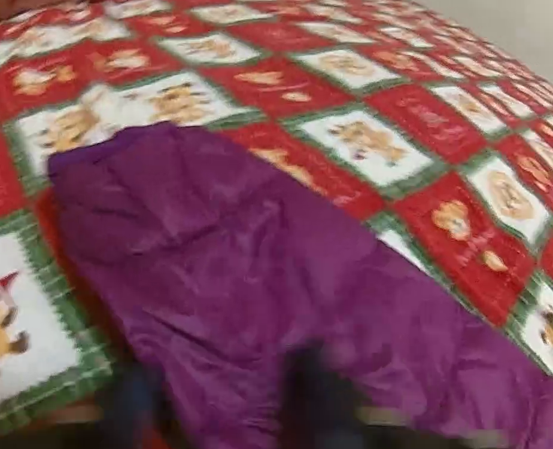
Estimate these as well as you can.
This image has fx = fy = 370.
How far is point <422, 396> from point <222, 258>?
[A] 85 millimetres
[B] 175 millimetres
[A]
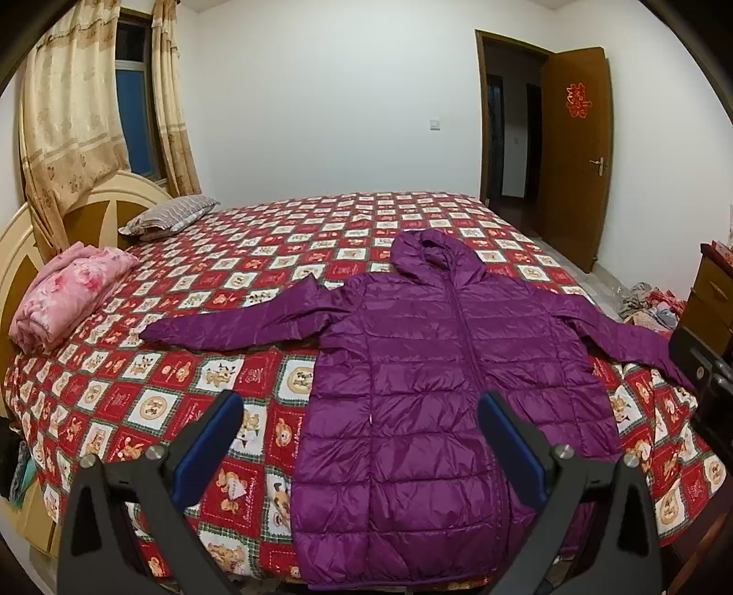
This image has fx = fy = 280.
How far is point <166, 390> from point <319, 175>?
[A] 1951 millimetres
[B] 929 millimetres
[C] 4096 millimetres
[A]
